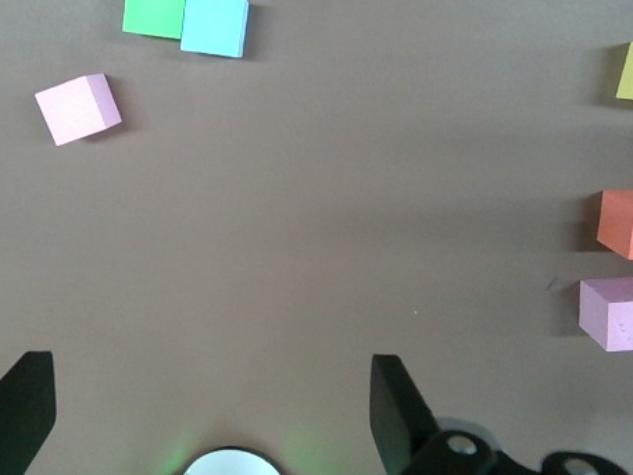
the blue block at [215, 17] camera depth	54 centimetres
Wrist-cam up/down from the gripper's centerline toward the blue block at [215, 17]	Up
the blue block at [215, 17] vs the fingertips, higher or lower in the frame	Higher
